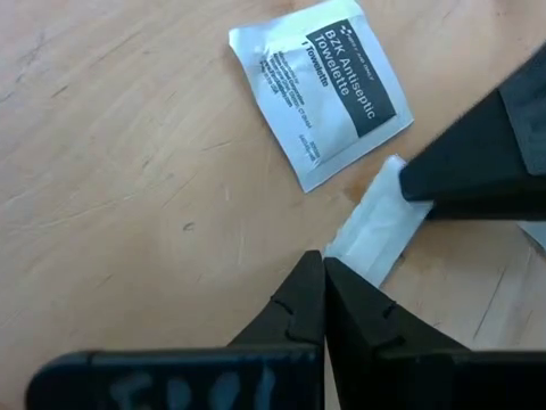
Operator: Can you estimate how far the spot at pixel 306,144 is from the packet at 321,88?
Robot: Around 1.9 centimetres, point to point.
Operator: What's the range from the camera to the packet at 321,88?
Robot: It's roughly 11.6 centimetres from the lens.
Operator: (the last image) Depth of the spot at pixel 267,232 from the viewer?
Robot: Looks like 11.2 centimetres.
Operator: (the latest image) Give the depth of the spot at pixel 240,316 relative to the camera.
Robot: 10.8 centimetres from the camera.
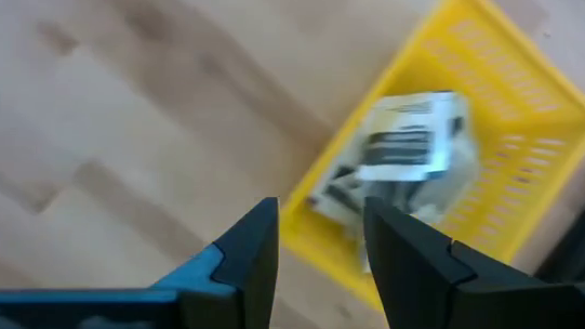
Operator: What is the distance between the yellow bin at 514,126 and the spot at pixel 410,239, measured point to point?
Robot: Around 18.7 centimetres, point to point.
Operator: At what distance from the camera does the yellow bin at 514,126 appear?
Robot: Approximately 22.0 centimetres.
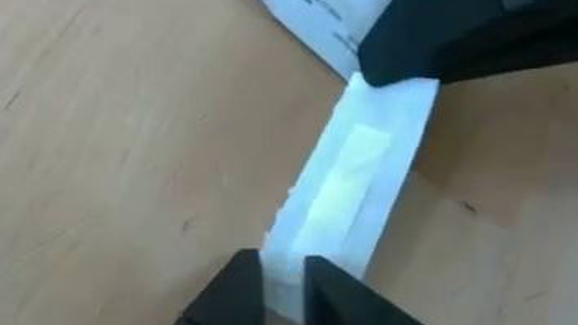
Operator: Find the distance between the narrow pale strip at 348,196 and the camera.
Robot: The camera is 12.0 centimetres from the narrow pale strip at 348,196.
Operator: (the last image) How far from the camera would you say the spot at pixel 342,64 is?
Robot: The camera is 13.2 centimetres from the spot at pixel 342,64.
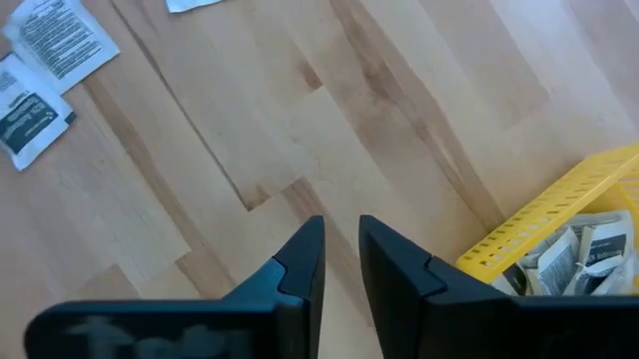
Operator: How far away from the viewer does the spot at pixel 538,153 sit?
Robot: It's 22.6 centimetres away.
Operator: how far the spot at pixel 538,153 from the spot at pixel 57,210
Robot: Best guess: 32.2 centimetres.
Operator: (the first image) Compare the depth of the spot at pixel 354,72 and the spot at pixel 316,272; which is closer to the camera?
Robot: Going with the spot at pixel 316,272.
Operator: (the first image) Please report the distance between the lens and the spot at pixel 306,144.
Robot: Approximately 11.4 centimetres.
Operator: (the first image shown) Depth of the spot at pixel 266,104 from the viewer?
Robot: 11.4 centimetres or so.
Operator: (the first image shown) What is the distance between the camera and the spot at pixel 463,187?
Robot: Approximately 9.7 centimetres.
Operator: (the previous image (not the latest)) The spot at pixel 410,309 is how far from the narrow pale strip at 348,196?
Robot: About 3.0 centimetres, straight-line.
